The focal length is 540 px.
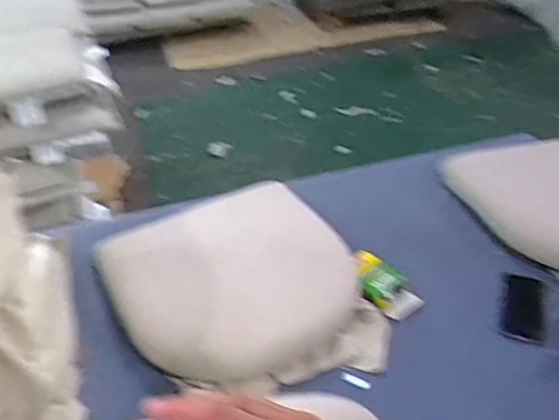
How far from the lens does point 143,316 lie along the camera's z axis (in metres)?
0.964

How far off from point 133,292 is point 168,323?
0.115m

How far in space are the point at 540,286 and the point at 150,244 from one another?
760 millimetres

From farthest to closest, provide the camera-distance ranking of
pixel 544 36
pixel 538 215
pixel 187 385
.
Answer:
1. pixel 544 36
2. pixel 538 215
3. pixel 187 385

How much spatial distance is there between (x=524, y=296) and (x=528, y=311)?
4.6 centimetres

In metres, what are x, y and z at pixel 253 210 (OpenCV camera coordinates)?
(-0.052, 0.001, 1.112)

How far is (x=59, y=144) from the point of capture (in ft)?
5.420

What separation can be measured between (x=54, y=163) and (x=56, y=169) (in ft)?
0.100

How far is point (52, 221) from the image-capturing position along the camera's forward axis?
1781 mm

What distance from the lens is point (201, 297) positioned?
0.958 meters

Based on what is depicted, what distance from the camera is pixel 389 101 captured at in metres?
2.707

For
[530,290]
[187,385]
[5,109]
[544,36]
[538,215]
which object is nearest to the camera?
[187,385]

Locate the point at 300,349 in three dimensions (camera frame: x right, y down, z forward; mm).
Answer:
(35, 240, 939)

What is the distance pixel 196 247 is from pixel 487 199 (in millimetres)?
692

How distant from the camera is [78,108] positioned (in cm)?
159.4

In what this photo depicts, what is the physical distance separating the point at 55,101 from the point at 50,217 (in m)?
0.421

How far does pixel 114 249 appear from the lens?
1.116 metres

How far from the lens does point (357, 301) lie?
101.8 cm

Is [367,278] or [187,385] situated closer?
[187,385]

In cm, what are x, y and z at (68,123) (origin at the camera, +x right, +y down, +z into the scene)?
(-62.7, -25.8, 161.7)

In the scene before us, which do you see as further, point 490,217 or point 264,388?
point 490,217

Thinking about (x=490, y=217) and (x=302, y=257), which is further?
(x=490, y=217)

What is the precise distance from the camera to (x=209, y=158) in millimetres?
2848
